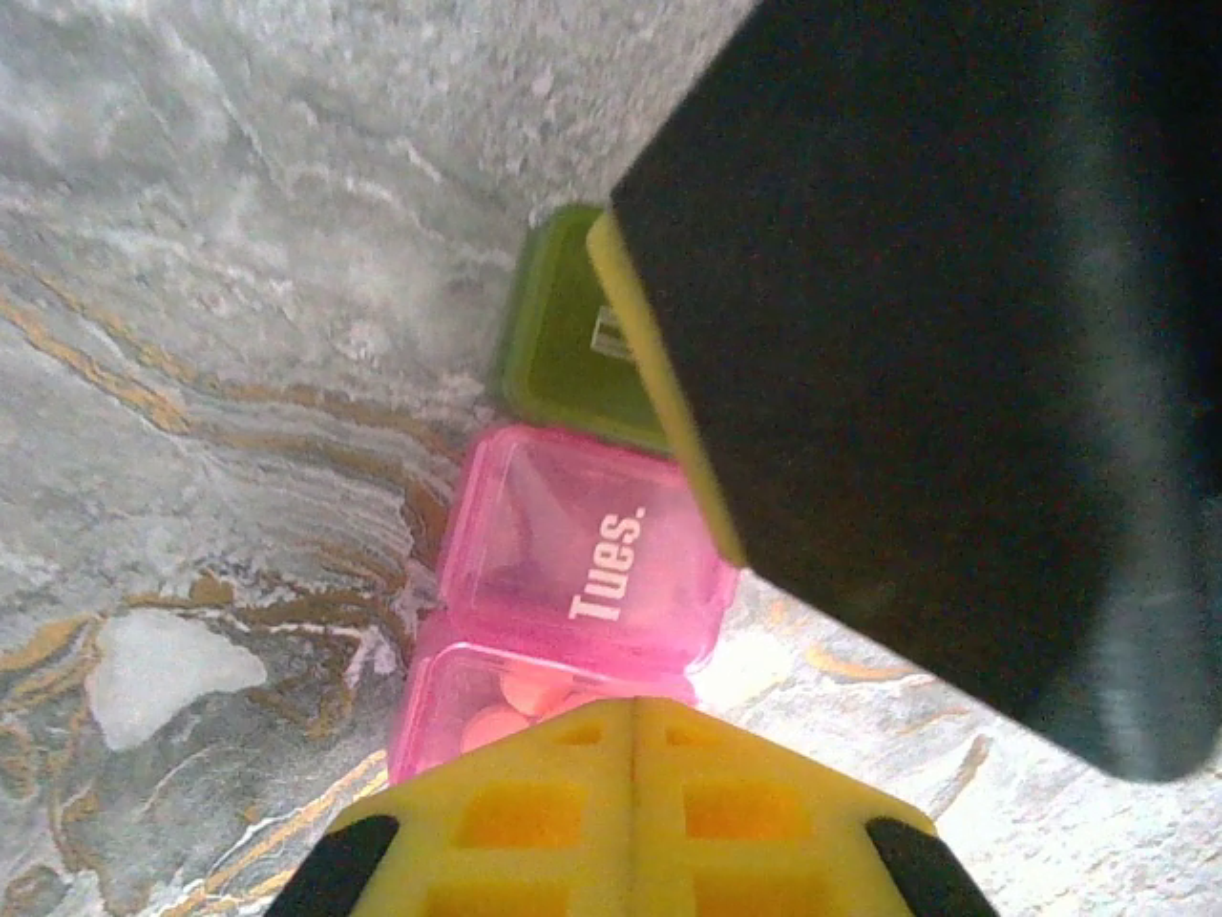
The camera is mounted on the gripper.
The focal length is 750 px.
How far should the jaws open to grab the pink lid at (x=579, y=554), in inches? Around 1.6 inches.
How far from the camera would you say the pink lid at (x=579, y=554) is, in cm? Around 10.0 centimetres.
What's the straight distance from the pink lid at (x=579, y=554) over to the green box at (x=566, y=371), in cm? Around 2.4 centimetres.
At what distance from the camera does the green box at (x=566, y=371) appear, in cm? Around 9.5 centimetres.
